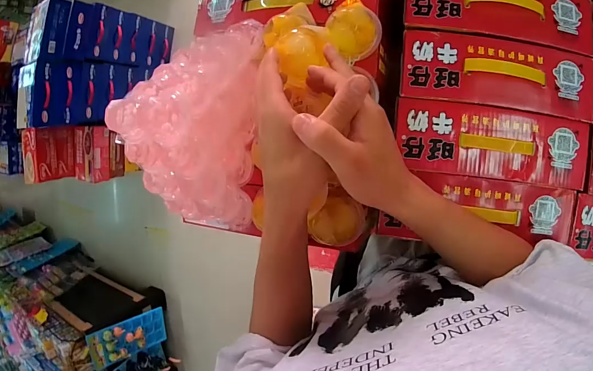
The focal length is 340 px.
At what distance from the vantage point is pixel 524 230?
1.215ft

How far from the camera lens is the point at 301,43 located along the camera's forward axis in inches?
12.74

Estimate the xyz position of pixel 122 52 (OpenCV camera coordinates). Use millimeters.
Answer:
(-898, -661, 1476)

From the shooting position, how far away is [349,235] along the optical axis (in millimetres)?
394

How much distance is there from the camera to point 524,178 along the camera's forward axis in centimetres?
36.4

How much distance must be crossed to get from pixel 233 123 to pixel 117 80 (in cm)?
144.1

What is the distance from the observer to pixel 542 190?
1.172 ft

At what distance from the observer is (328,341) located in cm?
32.4

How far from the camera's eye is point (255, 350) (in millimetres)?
350

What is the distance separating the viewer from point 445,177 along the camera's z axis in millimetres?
406

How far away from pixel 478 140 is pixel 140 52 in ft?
5.68

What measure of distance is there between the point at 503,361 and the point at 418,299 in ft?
0.47

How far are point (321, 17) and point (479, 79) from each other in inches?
8.32

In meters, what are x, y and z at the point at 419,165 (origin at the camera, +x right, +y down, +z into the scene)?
(0.155, -0.025, 0.413)

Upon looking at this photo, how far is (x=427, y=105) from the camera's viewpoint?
1.312 feet

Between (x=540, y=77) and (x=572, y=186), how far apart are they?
0.493 feet

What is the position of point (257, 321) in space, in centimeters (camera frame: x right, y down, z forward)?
(-4.8, 15.6, 37.2)
